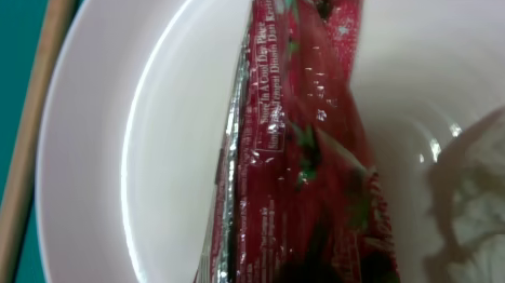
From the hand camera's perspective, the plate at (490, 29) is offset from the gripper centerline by 6.2 cm up.
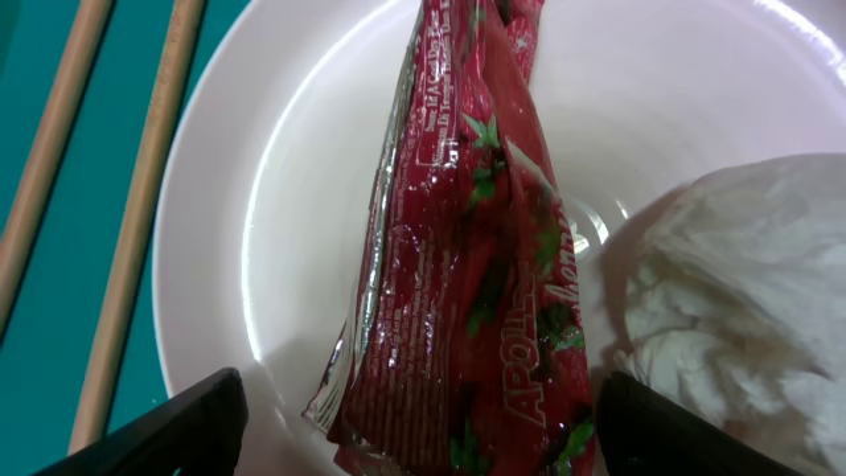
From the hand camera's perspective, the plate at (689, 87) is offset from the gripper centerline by 6.1 cm up.
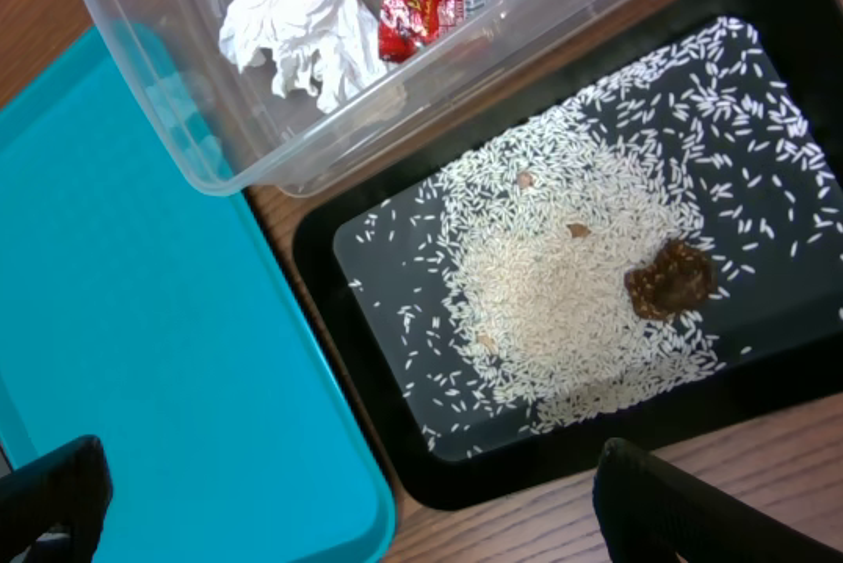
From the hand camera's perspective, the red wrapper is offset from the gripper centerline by 8.4 cm up.
